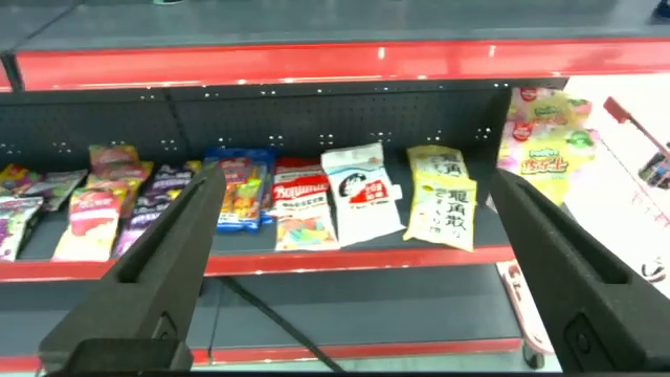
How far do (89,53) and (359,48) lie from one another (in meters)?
0.291

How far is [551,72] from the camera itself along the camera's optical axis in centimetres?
38.7

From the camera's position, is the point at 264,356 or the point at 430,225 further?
the point at 264,356

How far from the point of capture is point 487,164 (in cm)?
82.1

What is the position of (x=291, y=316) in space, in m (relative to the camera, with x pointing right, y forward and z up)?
(-0.113, 0.973, -0.344)

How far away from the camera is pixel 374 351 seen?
945mm

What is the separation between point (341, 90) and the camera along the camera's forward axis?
734mm

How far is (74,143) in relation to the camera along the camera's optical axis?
808 mm

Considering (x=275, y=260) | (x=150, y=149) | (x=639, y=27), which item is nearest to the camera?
(x=639, y=27)

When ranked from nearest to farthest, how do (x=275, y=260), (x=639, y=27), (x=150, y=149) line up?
(x=639, y=27)
(x=275, y=260)
(x=150, y=149)

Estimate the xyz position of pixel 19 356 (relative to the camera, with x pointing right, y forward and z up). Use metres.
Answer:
(-0.841, 0.935, -0.434)

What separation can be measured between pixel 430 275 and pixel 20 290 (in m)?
1.255

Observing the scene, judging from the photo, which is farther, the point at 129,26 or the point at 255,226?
the point at 255,226

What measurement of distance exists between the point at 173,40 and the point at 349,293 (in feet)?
2.686

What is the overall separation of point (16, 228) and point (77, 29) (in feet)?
1.695

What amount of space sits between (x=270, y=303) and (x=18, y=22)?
2.639 feet

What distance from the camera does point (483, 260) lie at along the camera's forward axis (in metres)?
0.689

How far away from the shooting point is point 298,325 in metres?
0.959

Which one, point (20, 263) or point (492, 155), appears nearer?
point (20, 263)

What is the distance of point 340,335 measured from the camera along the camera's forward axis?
94.2 centimetres

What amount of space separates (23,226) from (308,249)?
22.89 inches

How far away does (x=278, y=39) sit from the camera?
1.228 feet

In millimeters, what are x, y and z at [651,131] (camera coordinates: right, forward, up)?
(556, 590, 112)
